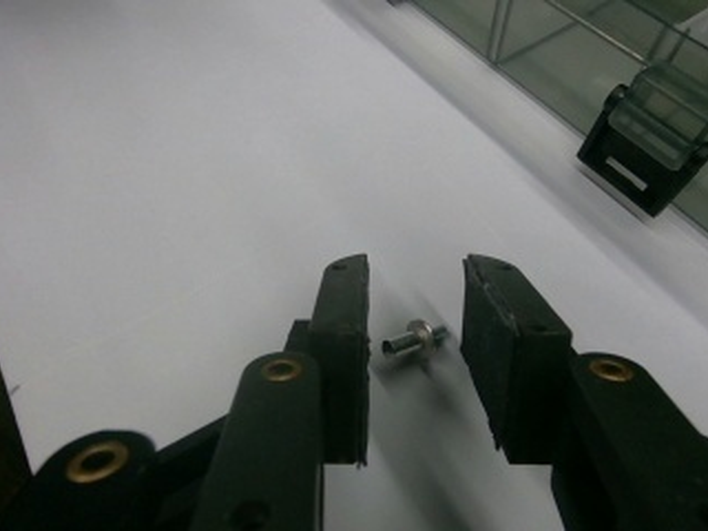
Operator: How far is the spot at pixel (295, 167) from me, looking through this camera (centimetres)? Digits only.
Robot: 14.3
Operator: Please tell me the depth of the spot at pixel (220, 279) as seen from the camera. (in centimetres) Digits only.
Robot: 12.6
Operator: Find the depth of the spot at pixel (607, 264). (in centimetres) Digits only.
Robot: 12.2
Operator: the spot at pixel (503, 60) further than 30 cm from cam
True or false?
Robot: false
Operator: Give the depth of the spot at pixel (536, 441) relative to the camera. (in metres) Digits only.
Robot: 0.071
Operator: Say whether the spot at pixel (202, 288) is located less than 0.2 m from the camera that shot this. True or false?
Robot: true
